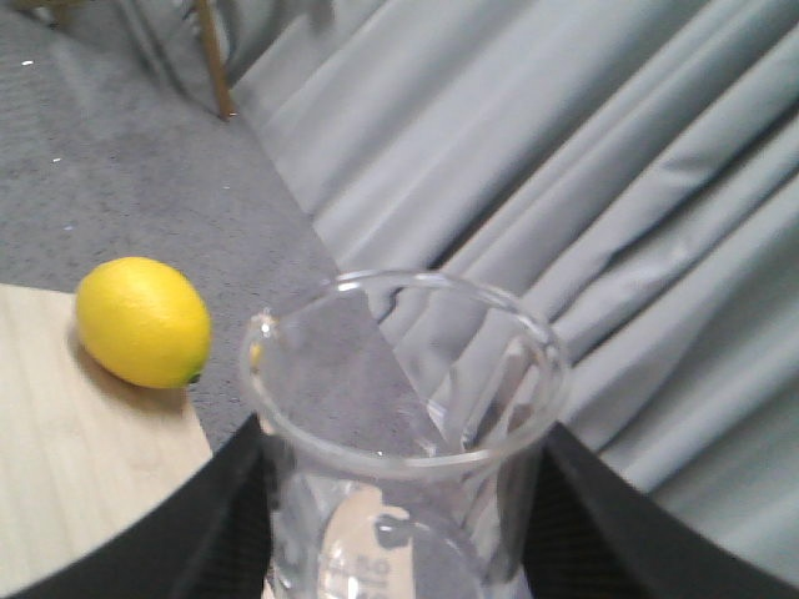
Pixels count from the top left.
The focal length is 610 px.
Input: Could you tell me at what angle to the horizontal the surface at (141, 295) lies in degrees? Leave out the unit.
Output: 32
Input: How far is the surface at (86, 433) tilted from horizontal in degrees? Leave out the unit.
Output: 1
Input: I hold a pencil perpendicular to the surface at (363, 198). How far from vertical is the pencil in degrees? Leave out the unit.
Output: 83
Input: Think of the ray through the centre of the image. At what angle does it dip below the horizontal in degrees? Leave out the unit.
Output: 20
